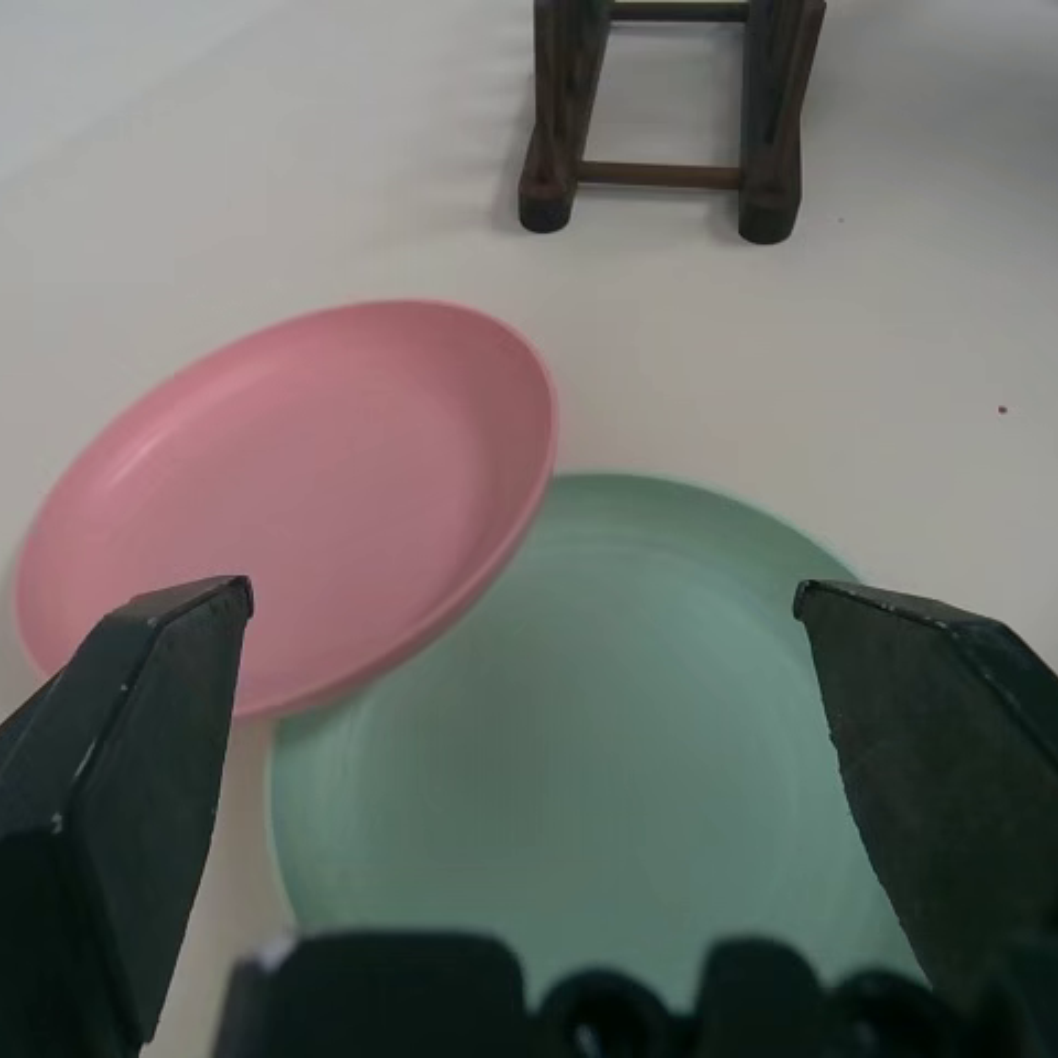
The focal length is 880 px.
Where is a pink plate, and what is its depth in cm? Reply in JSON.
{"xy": [351, 457], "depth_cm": 31.9}
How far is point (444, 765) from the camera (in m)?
0.25
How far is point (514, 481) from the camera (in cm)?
28.1
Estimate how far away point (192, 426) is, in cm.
33.7
